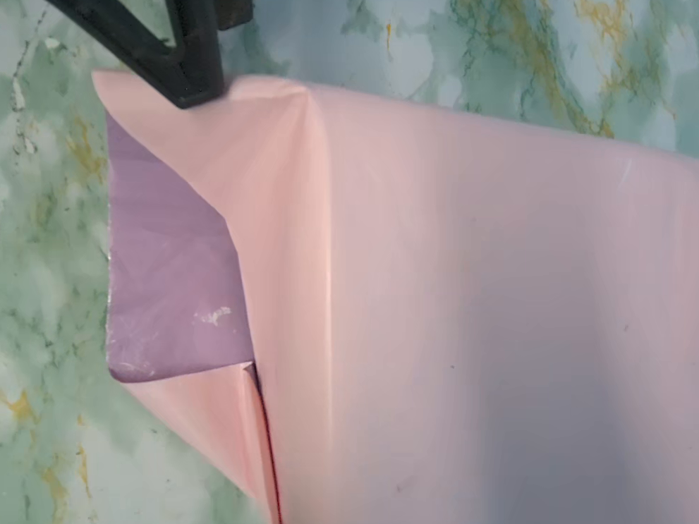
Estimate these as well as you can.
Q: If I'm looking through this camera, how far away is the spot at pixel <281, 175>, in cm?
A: about 14 cm
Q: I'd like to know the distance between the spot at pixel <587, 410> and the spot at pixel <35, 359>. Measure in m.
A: about 0.19 m
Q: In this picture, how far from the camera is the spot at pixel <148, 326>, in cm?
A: about 18 cm
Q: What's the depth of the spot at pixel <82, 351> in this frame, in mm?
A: about 174 mm
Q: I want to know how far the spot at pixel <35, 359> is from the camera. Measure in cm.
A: about 17 cm
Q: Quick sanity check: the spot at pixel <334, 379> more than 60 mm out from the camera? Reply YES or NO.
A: YES
